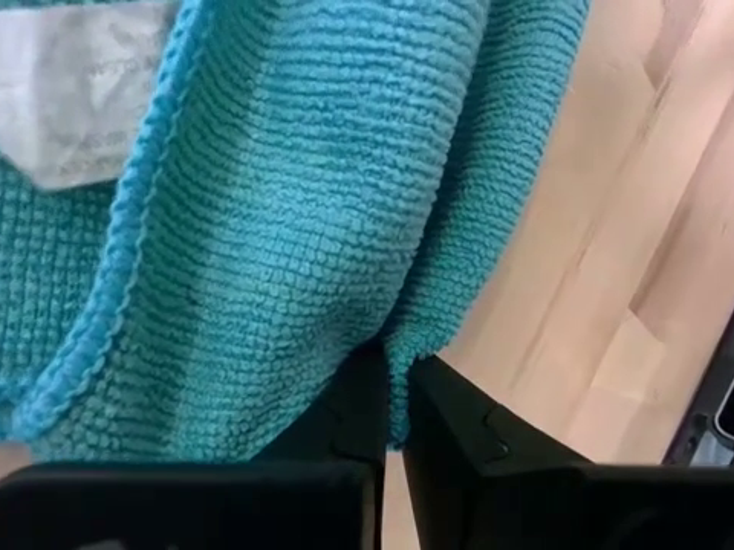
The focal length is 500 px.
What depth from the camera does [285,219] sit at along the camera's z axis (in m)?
0.085

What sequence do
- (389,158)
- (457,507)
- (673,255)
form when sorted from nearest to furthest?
(457,507) < (389,158) < (673,255)

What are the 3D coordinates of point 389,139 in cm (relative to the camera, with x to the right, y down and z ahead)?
(0.4, -2.3, 8.5)

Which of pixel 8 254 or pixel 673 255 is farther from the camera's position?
pixel 673 255

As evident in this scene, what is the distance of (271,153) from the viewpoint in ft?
0.281

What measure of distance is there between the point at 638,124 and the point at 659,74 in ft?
0.051

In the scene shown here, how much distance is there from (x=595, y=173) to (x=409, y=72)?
78 millimetres

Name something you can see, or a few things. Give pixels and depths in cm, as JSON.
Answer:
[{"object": "teal towel", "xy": [320, 229], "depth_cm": 8.5}, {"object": "white label", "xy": [52, 84], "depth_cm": 6.7}]

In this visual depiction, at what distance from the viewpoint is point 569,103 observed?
0.124m

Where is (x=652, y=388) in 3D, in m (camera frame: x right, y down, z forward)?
(0.114, 0.046, 0.199)

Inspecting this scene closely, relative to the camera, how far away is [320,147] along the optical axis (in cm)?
8.6

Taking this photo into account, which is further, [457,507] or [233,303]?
[233,303]

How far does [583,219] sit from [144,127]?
116mm

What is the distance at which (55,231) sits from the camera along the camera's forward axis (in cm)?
7.4

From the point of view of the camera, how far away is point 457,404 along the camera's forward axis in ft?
0.245

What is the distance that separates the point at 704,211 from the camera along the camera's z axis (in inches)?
7.21

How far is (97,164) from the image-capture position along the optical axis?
0.073m

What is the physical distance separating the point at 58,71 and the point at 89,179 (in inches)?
0.60
